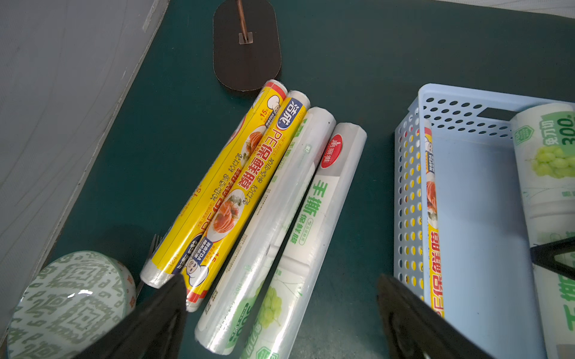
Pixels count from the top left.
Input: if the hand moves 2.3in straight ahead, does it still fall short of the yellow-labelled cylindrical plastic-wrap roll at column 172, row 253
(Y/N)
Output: Y
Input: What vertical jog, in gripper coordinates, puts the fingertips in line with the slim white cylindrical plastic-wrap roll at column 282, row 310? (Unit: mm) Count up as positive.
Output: -132
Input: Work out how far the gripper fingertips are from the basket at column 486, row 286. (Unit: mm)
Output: 314
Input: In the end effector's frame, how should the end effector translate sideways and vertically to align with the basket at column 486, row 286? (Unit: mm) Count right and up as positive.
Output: [256, -147]
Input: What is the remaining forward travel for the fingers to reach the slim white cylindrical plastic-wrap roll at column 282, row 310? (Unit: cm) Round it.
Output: 7
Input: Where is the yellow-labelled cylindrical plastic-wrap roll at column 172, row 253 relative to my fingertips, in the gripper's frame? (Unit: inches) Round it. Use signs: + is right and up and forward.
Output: [-5, -4, 4]
